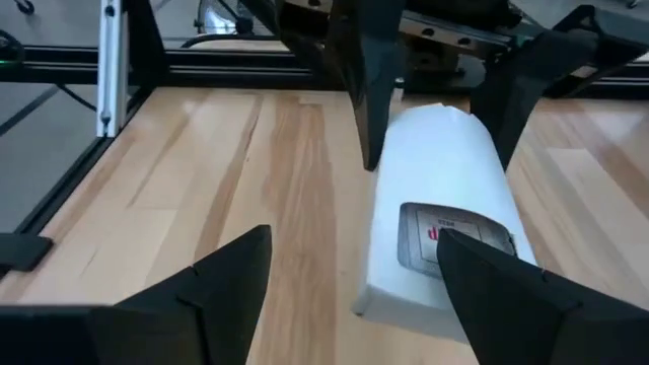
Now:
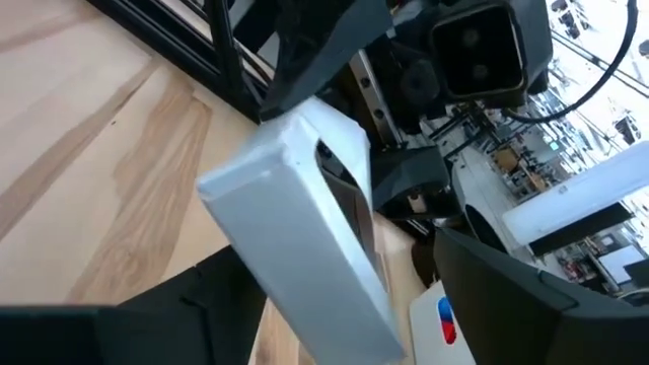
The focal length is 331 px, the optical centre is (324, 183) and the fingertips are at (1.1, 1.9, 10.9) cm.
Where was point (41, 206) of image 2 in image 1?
[223, 241]
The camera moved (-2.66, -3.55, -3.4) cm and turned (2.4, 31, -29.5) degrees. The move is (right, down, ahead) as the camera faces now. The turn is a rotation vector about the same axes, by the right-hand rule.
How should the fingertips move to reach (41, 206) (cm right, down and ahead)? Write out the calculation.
In image 1: (223, 241)
Lens distortion: small
With the camera's turn undone = (223, 241) rotated by (-2.4, -31, 29.5) degrees = (-67, 140)
Shift in x = -67 - 41 = -108 px
Pixels from centre = -67 - 324 = -391 px
Depth = (focal length * move right - pixels from centre * move ahead) / shift = (331 * (-2.66) - (-391) * (-3.4)) / (-108) = (-880.46 - 1329.4) / (-108) = -2209.86 / (-108) = 20.5 cm
Right of the camera: about -17.8 cm
Down from the camera: about 1.4 cm
Offset = (right, down, depth) - fingertips = (-17.8, 1.4, 20.5) - (1.1, 1.9, 10.9) = (-18.9, -0.5, 9.6) cm
Between the fingers? no
